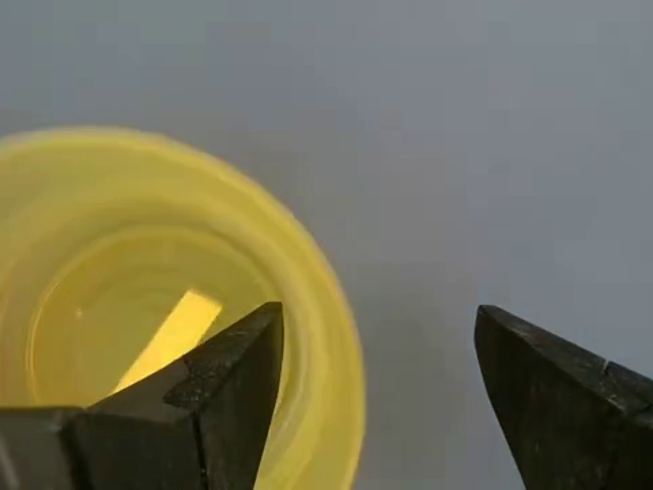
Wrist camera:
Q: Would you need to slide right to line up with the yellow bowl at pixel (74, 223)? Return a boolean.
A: False
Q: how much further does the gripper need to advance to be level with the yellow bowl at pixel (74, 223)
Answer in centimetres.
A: 3.0cm
